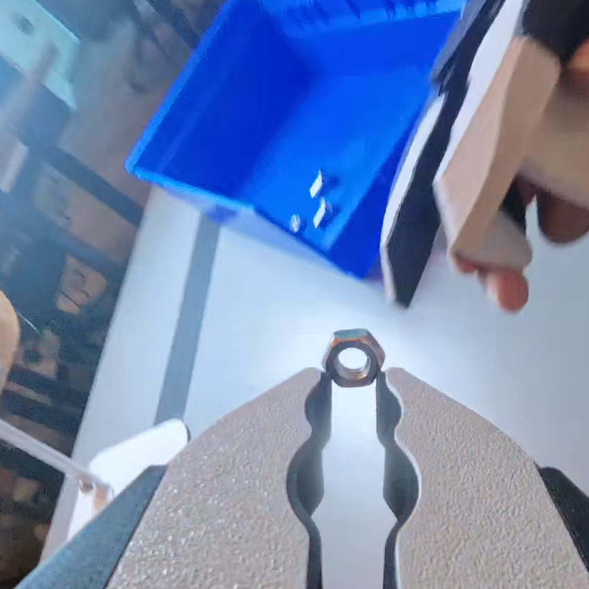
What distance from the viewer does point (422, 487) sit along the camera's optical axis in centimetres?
8.5

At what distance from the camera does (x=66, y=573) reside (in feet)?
0.239

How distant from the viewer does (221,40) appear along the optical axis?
62.0cm

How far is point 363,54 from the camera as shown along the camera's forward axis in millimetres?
565

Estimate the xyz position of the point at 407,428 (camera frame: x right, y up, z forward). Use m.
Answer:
(0.022, -0.026, 0.100)

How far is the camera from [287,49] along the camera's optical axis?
650 mm

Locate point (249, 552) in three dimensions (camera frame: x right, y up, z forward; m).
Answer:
(-0.006, -0.037, 0.074)

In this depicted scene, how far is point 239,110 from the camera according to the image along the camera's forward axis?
0.640m

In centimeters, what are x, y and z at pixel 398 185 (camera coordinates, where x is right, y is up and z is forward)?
(4.1, 3.7, 21.9)

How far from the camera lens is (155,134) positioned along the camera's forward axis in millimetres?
604

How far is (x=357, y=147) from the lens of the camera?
529 millimetres

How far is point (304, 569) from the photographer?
0.231 feet
